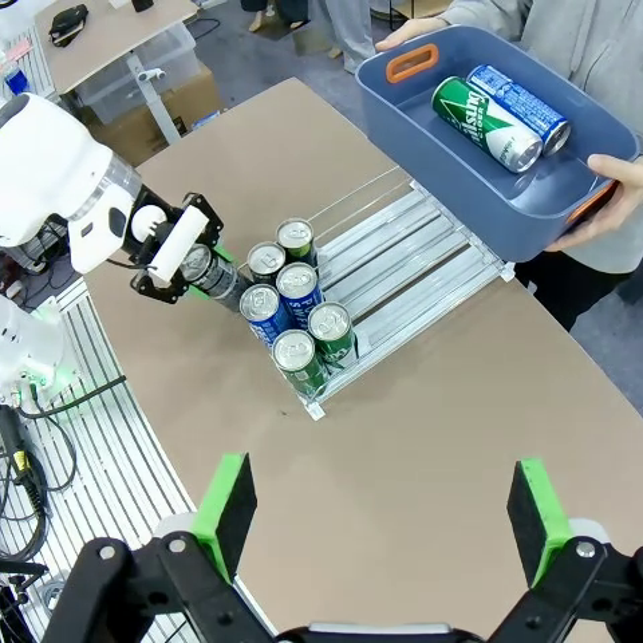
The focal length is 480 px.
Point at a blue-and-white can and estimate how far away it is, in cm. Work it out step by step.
Pixel: (263, 308)
Opposite edges: (249, 323), (282, 303)
Size in the image = √((282 - 249)² + (323 - 303)²) = 39 px
Real size ≈ 4.8 cm
Distance = focal length × real size / size in the image = 480 × 4.8 / 39 = 59.1 cm
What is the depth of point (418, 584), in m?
0.57
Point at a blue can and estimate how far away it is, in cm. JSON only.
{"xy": [537, 114], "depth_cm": 48.1}
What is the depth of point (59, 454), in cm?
80.0
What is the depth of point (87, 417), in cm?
82.8
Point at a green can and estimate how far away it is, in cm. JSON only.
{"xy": [460, 103], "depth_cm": 50.8}
